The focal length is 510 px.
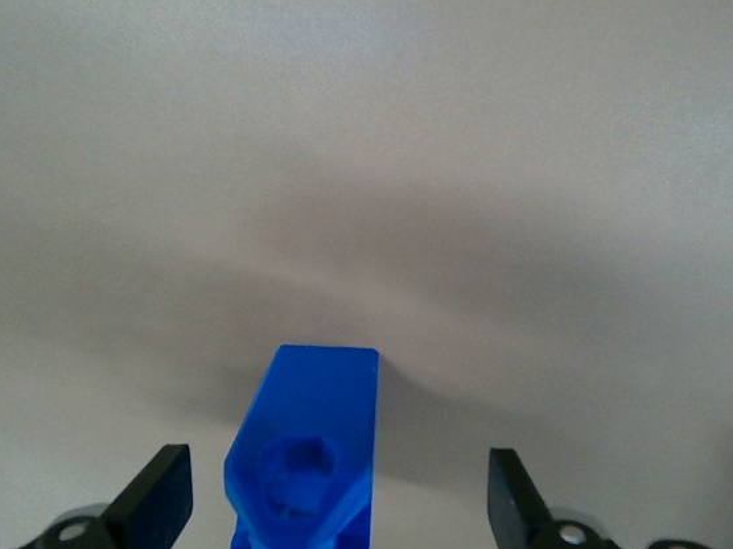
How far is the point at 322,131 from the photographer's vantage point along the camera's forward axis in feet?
0.66

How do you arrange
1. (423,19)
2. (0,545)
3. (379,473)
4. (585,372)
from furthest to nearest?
1. (0,545)
2. (379,473)
3. (585,372)
4. (423,19)

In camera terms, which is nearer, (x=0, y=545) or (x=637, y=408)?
(x=637, y=408)

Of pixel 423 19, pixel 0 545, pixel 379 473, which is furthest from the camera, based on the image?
pixel 0 545

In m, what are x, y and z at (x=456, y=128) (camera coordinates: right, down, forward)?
(0.035, -0.057, 0.199)

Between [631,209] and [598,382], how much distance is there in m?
0.08

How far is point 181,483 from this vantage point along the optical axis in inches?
5.26

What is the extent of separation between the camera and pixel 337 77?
19.5 cm

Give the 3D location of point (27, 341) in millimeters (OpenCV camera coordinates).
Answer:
(-154, 30, 234)

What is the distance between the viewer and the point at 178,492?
132 mm

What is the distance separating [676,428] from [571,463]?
5.2 cm

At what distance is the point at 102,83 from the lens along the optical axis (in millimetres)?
199

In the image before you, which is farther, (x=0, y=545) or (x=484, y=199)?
(x=0, y=545)

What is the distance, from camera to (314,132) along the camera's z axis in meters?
0.20

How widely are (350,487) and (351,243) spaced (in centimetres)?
9.9

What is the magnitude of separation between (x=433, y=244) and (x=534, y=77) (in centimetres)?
7.6

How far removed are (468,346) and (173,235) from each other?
0.14m

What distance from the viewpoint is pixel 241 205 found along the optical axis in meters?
0.21

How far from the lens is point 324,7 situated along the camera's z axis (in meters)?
0.19

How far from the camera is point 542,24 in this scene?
186 mm

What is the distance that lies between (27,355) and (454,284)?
198mm

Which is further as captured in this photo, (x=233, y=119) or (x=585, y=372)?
(x=585, y=372)

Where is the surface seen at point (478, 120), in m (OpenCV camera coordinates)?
(0.044, -0.060, 0.198)
